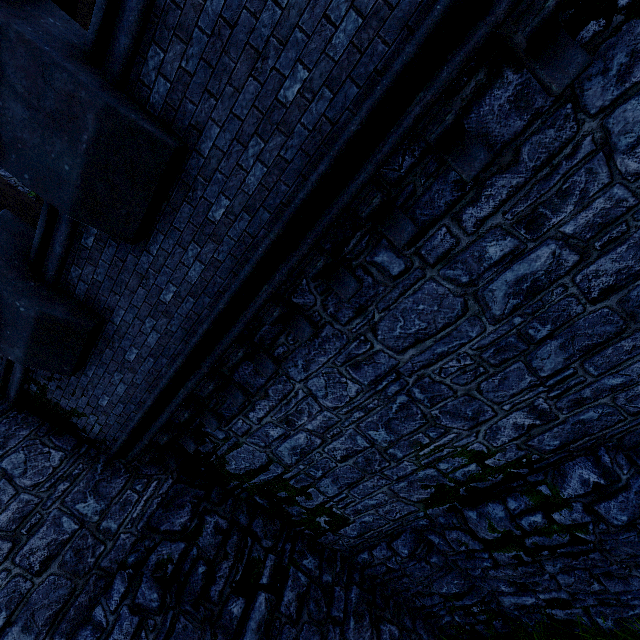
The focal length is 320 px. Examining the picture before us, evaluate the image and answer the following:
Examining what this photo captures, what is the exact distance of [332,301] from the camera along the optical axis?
4.69 meters

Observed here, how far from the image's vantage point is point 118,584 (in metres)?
5.63

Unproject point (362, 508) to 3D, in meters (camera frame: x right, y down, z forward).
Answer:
(0.96, 4.24, 7.19)

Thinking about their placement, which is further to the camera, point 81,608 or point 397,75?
point 81,608

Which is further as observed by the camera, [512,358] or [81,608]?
[81,608]

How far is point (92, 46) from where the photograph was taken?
3.16 meters

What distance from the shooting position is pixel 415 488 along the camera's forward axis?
654 centimetres

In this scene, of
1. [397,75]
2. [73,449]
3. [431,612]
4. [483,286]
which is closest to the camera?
[397,75]

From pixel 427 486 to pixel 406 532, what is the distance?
1709mm

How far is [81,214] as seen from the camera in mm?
3555

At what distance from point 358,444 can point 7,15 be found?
22.9 feet

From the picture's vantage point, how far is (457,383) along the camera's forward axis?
506 centimetres

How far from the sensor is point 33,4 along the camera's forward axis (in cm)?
323

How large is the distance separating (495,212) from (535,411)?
10.9 ft

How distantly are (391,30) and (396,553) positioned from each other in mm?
9372

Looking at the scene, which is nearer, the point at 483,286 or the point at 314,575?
the point at 483,286

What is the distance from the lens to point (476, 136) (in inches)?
135

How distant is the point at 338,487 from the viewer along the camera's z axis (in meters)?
6.94

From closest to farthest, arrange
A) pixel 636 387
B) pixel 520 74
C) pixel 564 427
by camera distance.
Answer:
pixel 520 74 → pixel 636 387 → pixel 564 427

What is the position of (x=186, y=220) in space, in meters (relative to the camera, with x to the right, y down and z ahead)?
(-1.62, -1.21, 3.89)

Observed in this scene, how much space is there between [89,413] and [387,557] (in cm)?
738

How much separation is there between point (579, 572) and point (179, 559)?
24.7 feet

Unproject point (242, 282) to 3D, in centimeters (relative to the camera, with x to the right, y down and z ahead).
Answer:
(-100, -48, 414)
